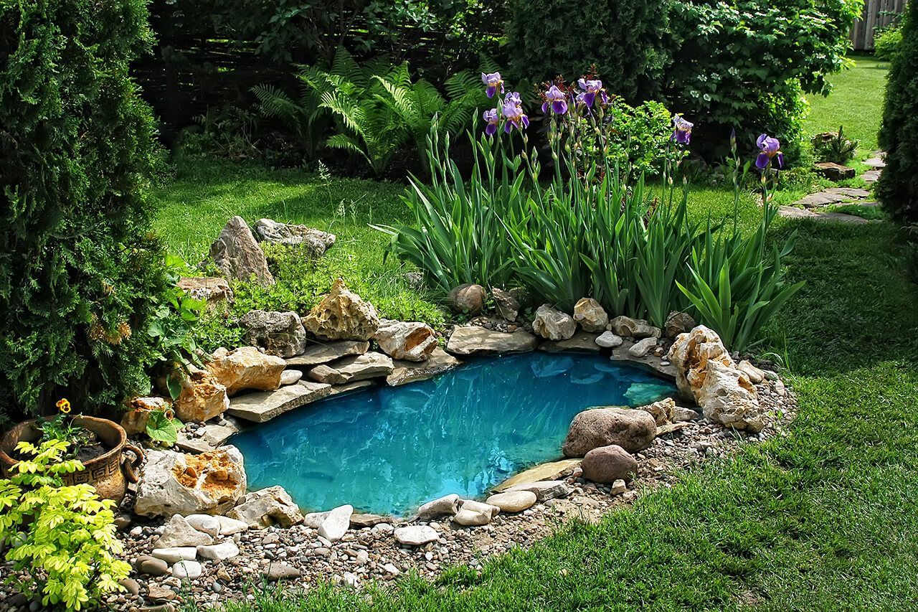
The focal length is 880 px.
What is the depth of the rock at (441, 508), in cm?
369.9
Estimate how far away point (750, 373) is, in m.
4.816
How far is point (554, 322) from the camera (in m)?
5.730
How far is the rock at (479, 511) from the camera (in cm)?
362.5
